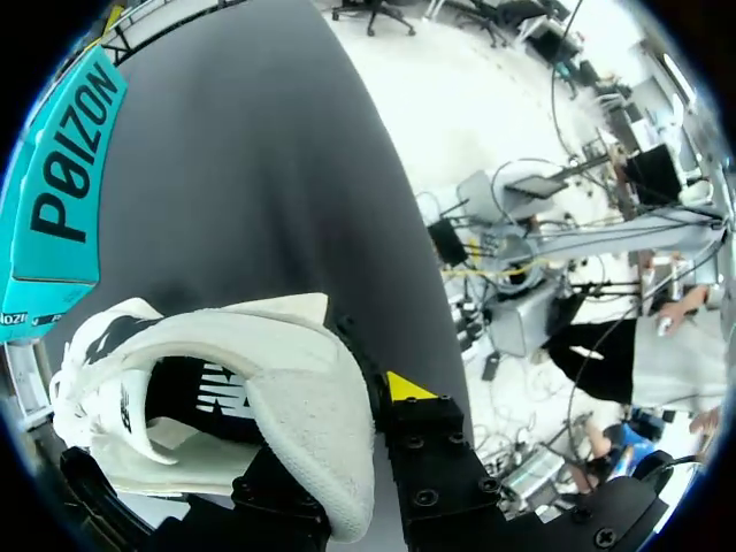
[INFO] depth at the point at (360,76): 23.8 cm
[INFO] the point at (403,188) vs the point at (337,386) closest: The point at (337,386)
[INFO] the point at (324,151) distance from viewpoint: 22.4 cm
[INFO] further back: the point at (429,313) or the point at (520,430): The point at (520,430)
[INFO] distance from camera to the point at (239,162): 20.4 cm
